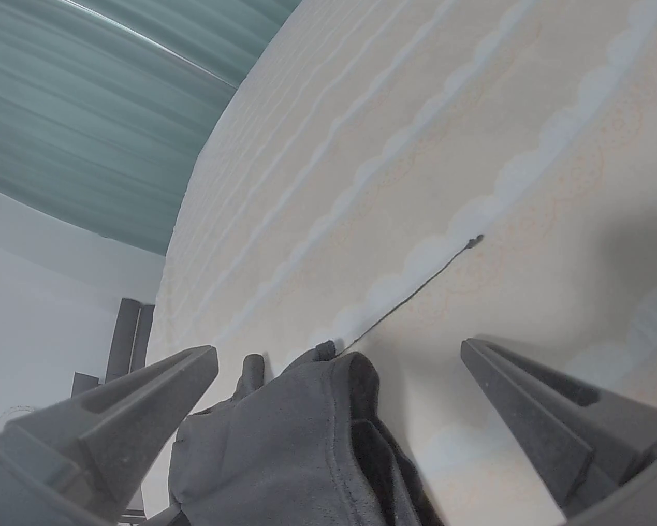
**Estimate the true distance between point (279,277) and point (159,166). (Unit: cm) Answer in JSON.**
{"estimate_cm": 185.2}

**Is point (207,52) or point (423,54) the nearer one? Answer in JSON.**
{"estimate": "point (423,54)"}

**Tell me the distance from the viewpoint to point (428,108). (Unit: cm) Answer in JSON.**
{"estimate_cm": 14.0}

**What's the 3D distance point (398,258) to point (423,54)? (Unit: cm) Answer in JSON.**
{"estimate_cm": 15.3}

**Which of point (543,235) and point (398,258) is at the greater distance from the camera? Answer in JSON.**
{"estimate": "point (398,258)"}

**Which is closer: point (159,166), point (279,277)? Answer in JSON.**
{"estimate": "point (279,277)"}

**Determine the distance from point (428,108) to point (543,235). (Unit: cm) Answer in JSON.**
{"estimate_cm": 10.4}

